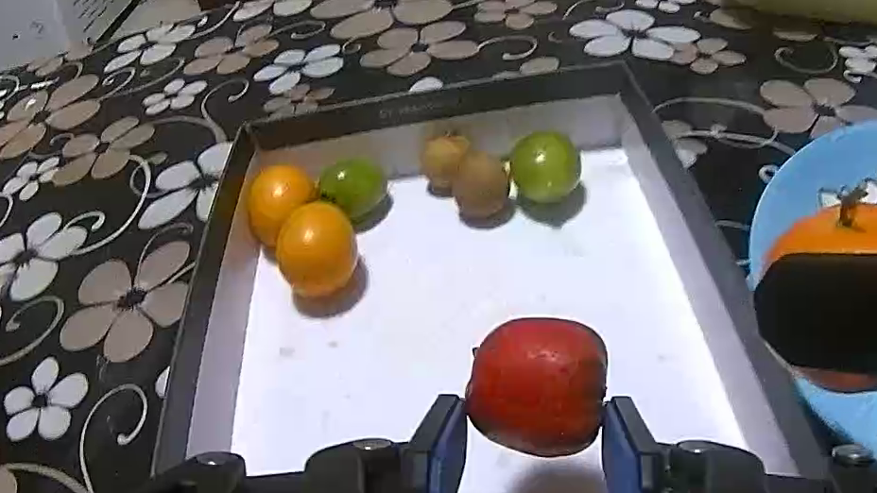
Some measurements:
1.3 cm of clearance, enough for the red apple at <537, 383>? True or false?
Answer:
False.
What is the distance between the camera and the red apple at <537, 383>? I need it in cm.
Answer:
14.6 cm.
What's the z-distance of the shallow white tray at <433, 308> from the camera? I need it in cm.
Answer:
26.2 cm.
Please determine how far apart the shallow white tray at <433, 308> and the red apple at <537, 383> are. I need it in cm.
Answer:
12.3 cm.
